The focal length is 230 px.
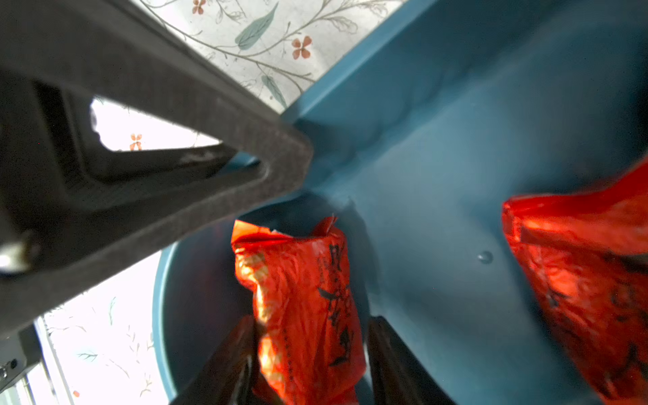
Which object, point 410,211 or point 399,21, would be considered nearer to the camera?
point 399,21

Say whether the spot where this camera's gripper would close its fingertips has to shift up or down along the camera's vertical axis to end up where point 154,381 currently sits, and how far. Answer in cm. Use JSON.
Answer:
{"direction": "down", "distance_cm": 7.2}

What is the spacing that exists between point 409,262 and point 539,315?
56mm

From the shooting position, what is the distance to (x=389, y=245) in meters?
0.12

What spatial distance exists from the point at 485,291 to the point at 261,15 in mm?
192

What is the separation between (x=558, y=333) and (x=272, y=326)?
0.11 m

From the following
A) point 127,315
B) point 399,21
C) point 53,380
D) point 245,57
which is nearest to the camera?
point 399,21

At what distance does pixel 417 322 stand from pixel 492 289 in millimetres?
37

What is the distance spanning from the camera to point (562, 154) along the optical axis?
0.10 meters

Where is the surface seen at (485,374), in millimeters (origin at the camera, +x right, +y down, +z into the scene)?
(79, 75, 104)

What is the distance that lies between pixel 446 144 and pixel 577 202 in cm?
4.9

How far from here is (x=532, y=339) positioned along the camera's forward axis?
0.10m

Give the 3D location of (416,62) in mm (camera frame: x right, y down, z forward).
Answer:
(35, -43, 78)

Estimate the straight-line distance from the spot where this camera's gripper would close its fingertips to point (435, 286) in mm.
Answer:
61

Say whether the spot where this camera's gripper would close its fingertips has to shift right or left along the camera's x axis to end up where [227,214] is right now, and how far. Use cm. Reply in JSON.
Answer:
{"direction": "left", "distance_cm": 2.6}

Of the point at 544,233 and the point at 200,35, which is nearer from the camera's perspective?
the point at 544,233

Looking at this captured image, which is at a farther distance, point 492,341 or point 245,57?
point 245,57

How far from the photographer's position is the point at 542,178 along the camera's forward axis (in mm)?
100

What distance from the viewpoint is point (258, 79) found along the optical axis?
0.479ft

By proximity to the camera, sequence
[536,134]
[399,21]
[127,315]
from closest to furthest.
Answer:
[399,21], [536,134], [127,315]

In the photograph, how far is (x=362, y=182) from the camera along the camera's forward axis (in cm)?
12.0

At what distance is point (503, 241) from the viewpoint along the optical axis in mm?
103

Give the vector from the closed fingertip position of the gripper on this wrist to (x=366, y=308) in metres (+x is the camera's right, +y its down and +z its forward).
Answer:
(0.027, 0.003, 0.024)

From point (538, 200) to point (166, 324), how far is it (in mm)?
140

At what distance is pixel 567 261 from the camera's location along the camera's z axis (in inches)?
2.96

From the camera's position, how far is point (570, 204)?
76mm

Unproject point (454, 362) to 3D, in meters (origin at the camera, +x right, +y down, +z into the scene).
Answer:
(0.066, 0.073, 0.108)
